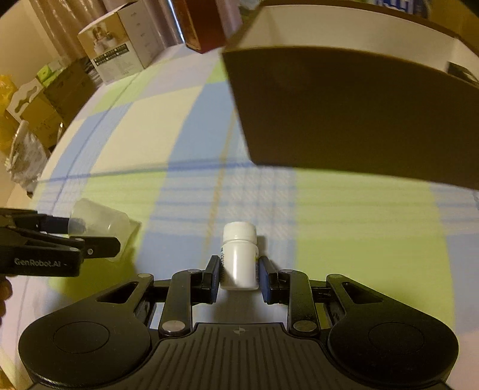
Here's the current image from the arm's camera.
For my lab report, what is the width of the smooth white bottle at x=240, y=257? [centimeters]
2.4
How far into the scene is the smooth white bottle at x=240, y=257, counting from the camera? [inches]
5.2
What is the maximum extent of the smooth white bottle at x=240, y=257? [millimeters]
43
